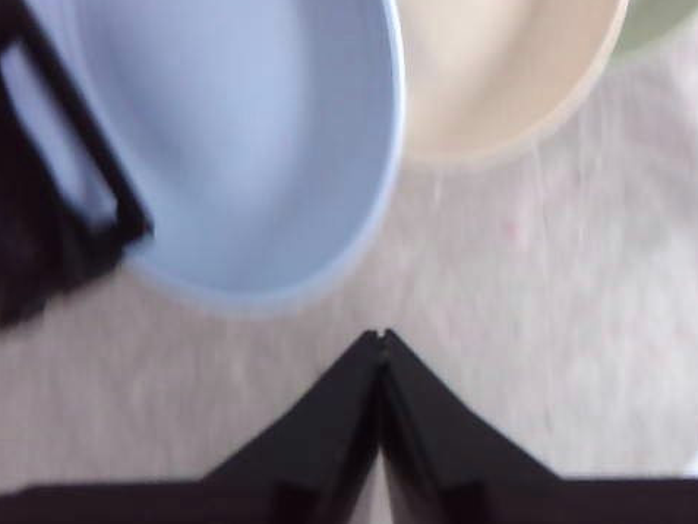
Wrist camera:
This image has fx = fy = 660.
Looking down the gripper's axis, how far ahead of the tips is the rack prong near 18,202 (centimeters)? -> I'd say 14.8 cm.
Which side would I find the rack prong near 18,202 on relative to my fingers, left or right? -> I'm going with left.
